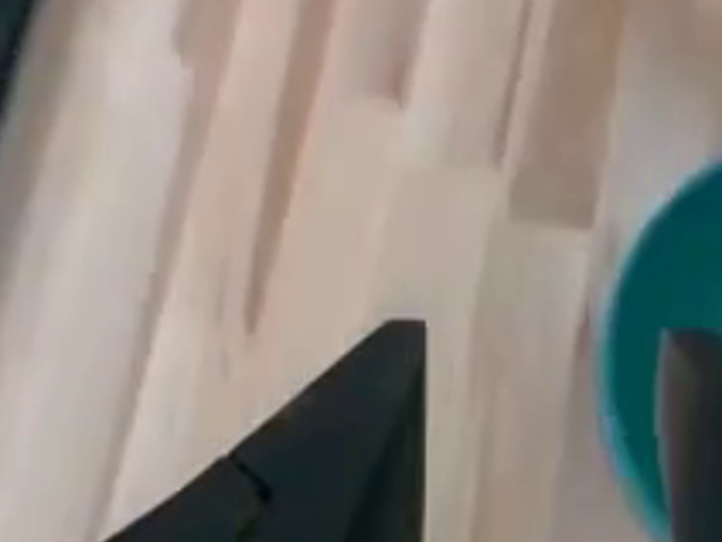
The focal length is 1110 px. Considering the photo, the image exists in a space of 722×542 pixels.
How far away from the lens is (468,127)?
495 millimetres

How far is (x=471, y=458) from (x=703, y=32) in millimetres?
218

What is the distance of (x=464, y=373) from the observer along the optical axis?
0.472 meters

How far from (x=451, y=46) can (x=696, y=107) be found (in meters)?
0.115

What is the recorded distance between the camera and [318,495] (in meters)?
0.071

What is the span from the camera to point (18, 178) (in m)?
0.519

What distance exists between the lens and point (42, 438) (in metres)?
0.493

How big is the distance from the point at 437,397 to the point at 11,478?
18.4 cm

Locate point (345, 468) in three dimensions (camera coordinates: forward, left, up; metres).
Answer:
(0.075, 0.001, -0.013)

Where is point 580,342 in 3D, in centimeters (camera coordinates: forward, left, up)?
(46.8, -9.4, -3.0)

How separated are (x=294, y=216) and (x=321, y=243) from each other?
1.8cm

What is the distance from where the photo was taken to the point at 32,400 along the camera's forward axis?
0.496 meters

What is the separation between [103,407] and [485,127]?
206 mm

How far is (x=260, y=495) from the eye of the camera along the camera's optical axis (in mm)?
71

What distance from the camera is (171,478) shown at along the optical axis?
0.481 metres

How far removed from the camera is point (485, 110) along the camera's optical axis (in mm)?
495

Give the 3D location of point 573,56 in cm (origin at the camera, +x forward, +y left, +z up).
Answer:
(49.5, -9.8, 9.9)

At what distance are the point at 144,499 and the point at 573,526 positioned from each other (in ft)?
0.588
